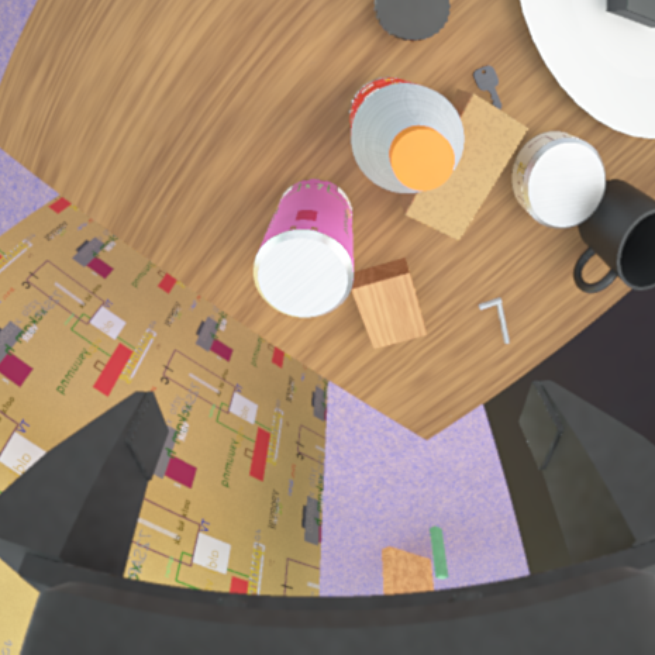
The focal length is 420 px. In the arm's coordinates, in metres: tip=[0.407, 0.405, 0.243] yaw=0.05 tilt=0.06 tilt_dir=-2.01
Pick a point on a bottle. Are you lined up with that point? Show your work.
Bottle: at (414, 145)
Where the gripper would land: (345, 159)
Error right in the picture ~ 0.032 m
Error up in the picture ~ 0.046 m
Picture right, in the arm's axes = (cos(yaw), sin(yaw)) = (cos(0.05), sin(0.05)) = (0.999, 0.050)
Picture up, in the arm's axes = (-sin(yaw), cos(yaw)) = (-0.050, 0.999)
Move = error right * picture right + error up * picture up = 0.032 * (0.999, 0.050) + 0.046 * (-0.050, 0.999) = (0.030, 0.048) m
Goal = tip + move = (0.407, 0.405) + (0.030, 0.048) = (0.437, 0.453) m
Length of the move = sqrt(0.030**2 + 0.048**2) = 0.057 m
Lined up (within 0.02 m)? 0.057 >= 0.02, so no
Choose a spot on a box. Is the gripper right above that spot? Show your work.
Box: at (472, 171)
Where the gripper would land: (345, 159)
Error right in the picture ~ 0.097 m
Error up in the picture ~ 0.004 m
Picture right, in the arm's axes = (cos(yaw), sin(yaw)) = (cos(0.05), sin(0.05)) = (0.999, 0.050)
Picture up, in the arm's axes = (-sin(yaw), cos(yaw)) = (-0.050, 0.999)
Move = error right * picture right + error up * picture up = 0.097 * (0.999, 0.050) + 0.004 * (-0.050, 0.999) = (0.097, 0.009) m
Goal = tip + move = (0.407, 0.405) + (0.097, 0.009) = (0.504, 0.414) m
Length of the move = sqrt(0.097**2 + 0.009**2) = 0.097 m
Lined up (within 0.02 m)? 0.097 >= 0.02, so no
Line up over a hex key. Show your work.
Hex key: at (500, 316)
Where the gripper would land: (345, 159)
Error right in the picture ~ 0.163 m
Error up in the picture ~ -0.161 m
Picture right, in the arm's axes = (cos(yaw), sin(yaw)) = (cos(0.05), sin(0.05)) = (0.999, 0.050)
Picture up, in the arm's axes = (-sin(yaw), cos(yaw)) = (-0.050, 0.999)
Move = error right * picture right + error up * picture up = 0.163 * (0.999, 0.050) + (-0.161) * (-0.050, 0.999) = (0.171, -0.153) m
Goal = tip + move = (0.407, 0.405) + (0.171, -0.153) = (0.578, 0.252) m
Length of the move = sqrt(0.171**2 + (-0.153)**2) = 0.229 m
Already lined up (within 0.02 m)? 0.229 >= 0.02, so no
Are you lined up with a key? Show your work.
Key: at (488, 83)
Where the gripper would land: (345, 159)
Error right in the picture ~ 0.119 m
Error up in the picture ~ 0.071 m
Picture right, in the arm's axes = (cos(yaw), sin(yaw)) = (cos(0.05), sin(0.05)) = (0.999, 0.050)
Picture up, in the arm's axes = (-sin(yaw), cos(yaw)) = (-0.050, 0.999)
Move = error right * picture right + error up * picture up = 0.119 * (0.999, 0.050) + 0.071 * (-0.050, 0.999) = (0.115, 0.077) m
Goal = tip + move = (0.407, 0.405) + (0.115, 0.077) = (0.522, 0.482) m
Length of the move = sqrt(0.115**2 + 0.077**2) = 0.138 m
Lined up (within 0.02 m)? 0.138 >= 0.02, so no
